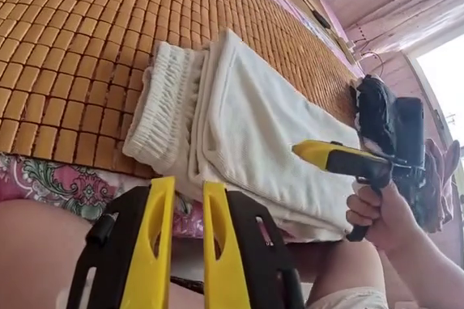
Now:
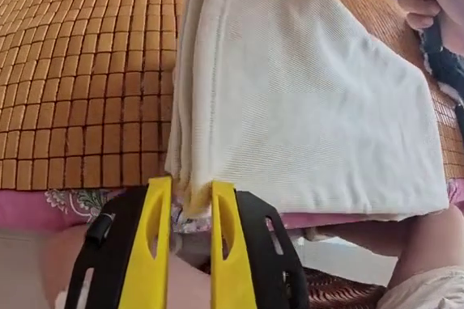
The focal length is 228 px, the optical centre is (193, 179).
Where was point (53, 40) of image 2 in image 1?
[39, 8]
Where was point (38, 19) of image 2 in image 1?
out of view
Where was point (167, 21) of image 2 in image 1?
[148, 27]
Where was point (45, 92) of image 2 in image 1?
[17, 53]
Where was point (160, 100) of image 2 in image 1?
[126, 93]
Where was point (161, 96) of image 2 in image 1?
[128, 90]
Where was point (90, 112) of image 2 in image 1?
[56, 85]
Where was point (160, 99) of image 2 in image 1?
[127, 92]
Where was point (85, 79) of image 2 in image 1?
[59, 53]
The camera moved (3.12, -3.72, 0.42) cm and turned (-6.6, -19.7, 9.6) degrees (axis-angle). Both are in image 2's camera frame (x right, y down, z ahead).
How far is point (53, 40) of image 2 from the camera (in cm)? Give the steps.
Match in image 1: (39, 8)
Lens distortion: too large to triangulate
Estimated depth ≈ 27.5 cm
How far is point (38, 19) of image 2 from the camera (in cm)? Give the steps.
Match in image 1: out of view, so can't triangulate
Estimated depth ≈ 28.4 cm
